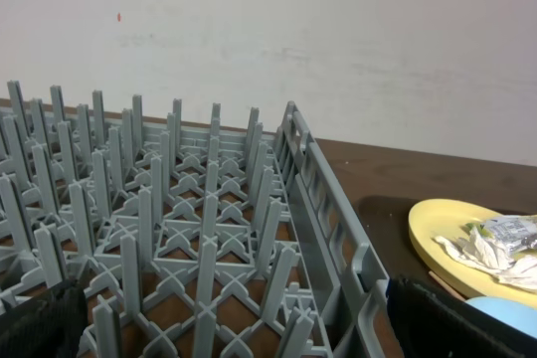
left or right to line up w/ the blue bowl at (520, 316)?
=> The answer is right.
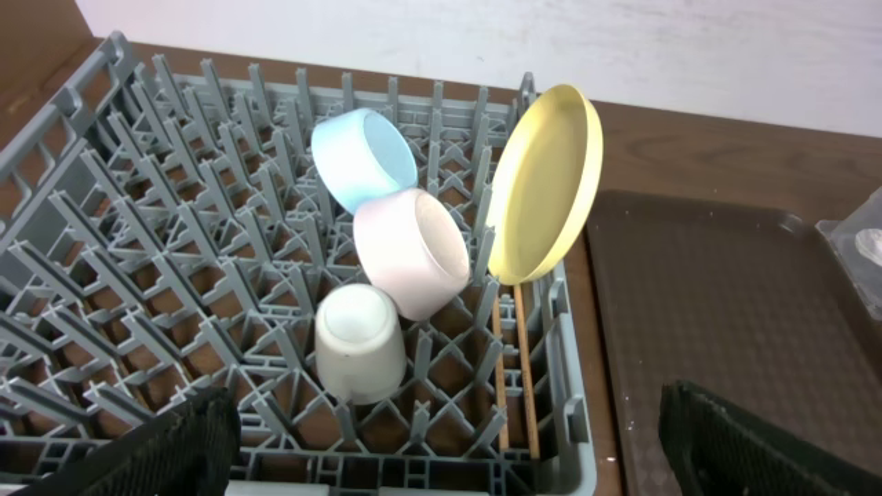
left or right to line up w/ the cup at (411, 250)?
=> The answer is left.
